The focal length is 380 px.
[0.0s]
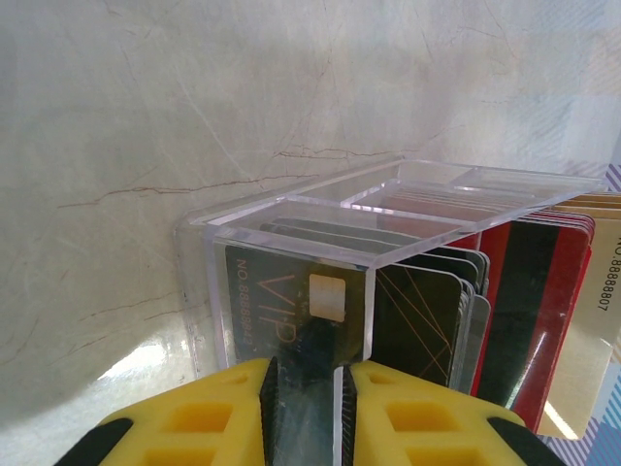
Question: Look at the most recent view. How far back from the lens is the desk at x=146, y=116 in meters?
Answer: 0.081 m

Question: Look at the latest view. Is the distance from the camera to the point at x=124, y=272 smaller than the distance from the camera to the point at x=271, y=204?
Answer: yep

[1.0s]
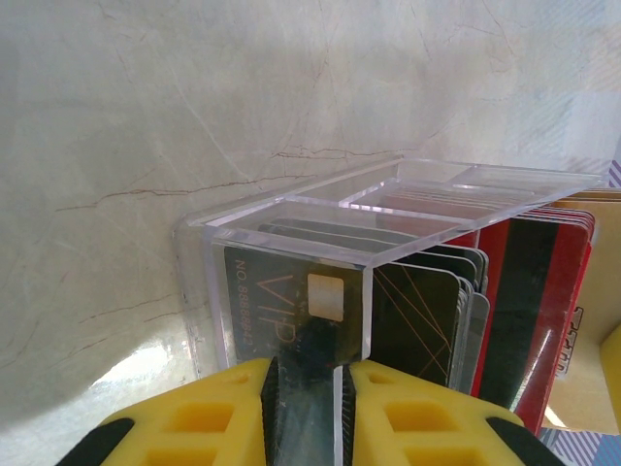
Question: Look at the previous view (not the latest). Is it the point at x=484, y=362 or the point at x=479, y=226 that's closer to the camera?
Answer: the point at x=479, y=226

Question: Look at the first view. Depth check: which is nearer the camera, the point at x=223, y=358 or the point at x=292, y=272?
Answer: the point at x=292, y=272

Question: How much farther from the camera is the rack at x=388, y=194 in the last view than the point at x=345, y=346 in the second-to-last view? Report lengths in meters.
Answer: 0.047 m

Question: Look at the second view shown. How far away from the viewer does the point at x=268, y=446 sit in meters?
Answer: 0.078 m

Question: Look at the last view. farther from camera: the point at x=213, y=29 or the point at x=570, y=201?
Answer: the point at x=570, y=201

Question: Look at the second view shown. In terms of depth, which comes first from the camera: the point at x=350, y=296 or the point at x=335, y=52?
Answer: the point at x=350, y=296

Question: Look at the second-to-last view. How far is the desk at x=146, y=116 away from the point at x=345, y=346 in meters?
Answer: 0.065 m

